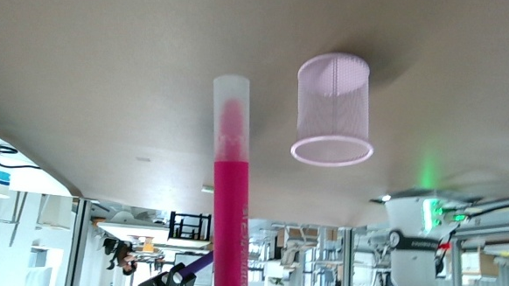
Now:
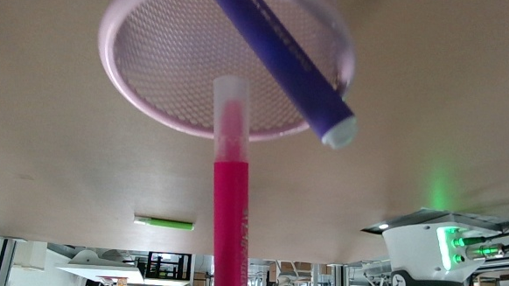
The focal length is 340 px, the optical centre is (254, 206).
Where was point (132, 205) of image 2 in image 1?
[205, 178]
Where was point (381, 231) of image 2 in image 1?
[384, 202]
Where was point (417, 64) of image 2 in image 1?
[405, 116]
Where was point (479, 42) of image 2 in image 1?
[434, 110]
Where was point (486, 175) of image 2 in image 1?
[453, 167]
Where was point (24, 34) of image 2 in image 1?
[209, 99]
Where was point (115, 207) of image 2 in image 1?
[191, 179]
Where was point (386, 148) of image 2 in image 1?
[388, 151]
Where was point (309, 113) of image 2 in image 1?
moved
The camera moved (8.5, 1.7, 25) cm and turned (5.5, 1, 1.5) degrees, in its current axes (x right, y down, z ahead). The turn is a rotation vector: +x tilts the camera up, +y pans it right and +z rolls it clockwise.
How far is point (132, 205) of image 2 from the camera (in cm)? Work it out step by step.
Match in image 1: (205, 178)
Lens distortion: small
Without the rotation = (205, 178) rotated by (-5.5, -1, -1.5) degrees = (199, 212)
Shift in x = 199 - 132 = 67 px
Pixels from centre = 199 - 254 = -55 px
Depth = (focal length * move right - pixels from centre * move ahead) / shift = (340 * 8.5 - (-55) * 25) / 67 = (2890 - (-1375)) / 67 = 4265 / 67 = 63.7 cm
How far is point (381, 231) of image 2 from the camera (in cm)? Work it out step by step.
Match in image 1: (384, 202)
Lens distortion: small
Without the rotation = (384, 202) rotated by (-5.5, -1, -1.5) degrees = (378, 231)
Shift in x = 378 - 381 = -3 px, too small to triangulate
Depth ~ 76.2 cm
